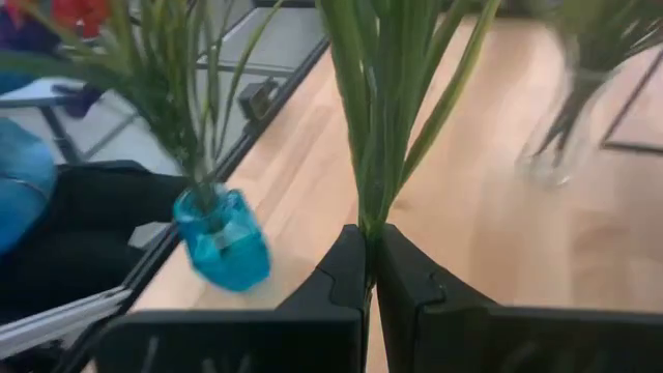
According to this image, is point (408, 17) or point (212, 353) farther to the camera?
point (408, 17)

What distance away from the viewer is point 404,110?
8.7 centimetres

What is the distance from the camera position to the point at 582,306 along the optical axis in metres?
0.31

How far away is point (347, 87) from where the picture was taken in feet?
0.28

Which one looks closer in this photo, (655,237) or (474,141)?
(655,237)

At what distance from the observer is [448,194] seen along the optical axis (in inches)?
16.08

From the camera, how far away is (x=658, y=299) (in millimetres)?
301

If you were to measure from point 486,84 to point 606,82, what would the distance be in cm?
24.3

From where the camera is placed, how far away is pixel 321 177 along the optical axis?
456mm

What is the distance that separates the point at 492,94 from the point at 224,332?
1.875 feet

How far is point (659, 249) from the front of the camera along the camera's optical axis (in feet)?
1.08

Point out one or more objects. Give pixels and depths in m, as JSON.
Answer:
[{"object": "vase", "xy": [565, 115], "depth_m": 0.354}]

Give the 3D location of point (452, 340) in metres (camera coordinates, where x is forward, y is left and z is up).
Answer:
(0.045, -0.017, -0.021)

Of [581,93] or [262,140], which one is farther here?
[262,140]

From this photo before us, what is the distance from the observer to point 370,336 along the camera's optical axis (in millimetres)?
316

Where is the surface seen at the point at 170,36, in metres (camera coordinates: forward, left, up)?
(0.211, 0.101, 0.094)

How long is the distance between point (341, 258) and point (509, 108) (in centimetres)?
50.8

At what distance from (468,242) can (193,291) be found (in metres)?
0.31
